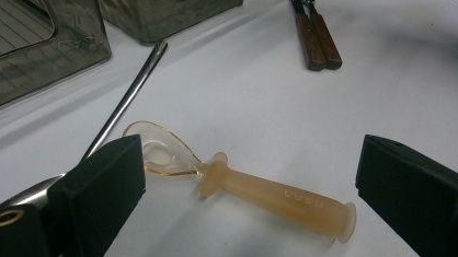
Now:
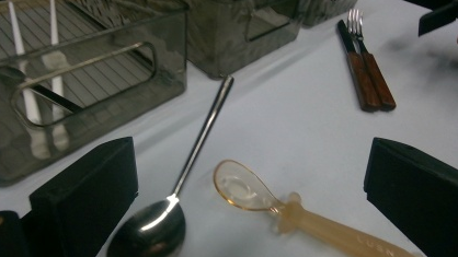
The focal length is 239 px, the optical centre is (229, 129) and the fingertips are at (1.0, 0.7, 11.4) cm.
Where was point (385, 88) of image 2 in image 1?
[332, 46]
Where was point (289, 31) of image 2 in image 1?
out of view
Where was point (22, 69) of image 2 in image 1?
out of view
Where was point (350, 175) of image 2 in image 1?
[290, 133]
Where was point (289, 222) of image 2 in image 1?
[212, 184]
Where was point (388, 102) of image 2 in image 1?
[333, 59]
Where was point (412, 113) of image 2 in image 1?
[360, 69]
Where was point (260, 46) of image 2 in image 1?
[200, 10]
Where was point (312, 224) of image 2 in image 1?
[238, 184]
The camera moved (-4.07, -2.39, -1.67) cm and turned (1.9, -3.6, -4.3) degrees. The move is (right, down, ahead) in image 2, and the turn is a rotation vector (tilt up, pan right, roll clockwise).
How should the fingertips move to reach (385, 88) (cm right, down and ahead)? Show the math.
Match in image 1: (332, 46)
Lens distortion: small
Corrected for the turn = (332, 46) rotated by (-1.9, 3.6, 4.3) degrees = (355, 61)
Parallax in x = 355 − 385 = -30 px
Pixels from centre = 355 − 229 = 126 px
Depth = (focal length × move right − pixels from centre × move ahead) / parallax = (239 × (-4.07) − 126 × (-1.67)) / (-30) = (-972.73 − (-210.42)) / (-30) = -762.31 / (-30) = 25.4 cm
Right of the camera ≈ 16.8 cm
Down from the camera ≈ -4.4 cm
From the fingertips = (right, down, depth) − fingertips = (16.8, -4.4, 25.4) − (1.0, 0.7, 11.4) = (15.8, -5.1, 14.0) cm
Between the fingers? no
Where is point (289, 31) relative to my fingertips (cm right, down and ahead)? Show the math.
Match in image 1: out of view, so can't triangulate
Depth by eye ≈ 28.2 cm
Right of the camera ≈ 7.2 cm
Down from the camera ≈ -11.7 cm
From the fingertips = (right, down, depth) − fingertips = (7.2, -11.7, 28.2) − (1.0, 0.7, 11.4) = (6.2, -12.4, 16.8) cm
Between the fingers? no
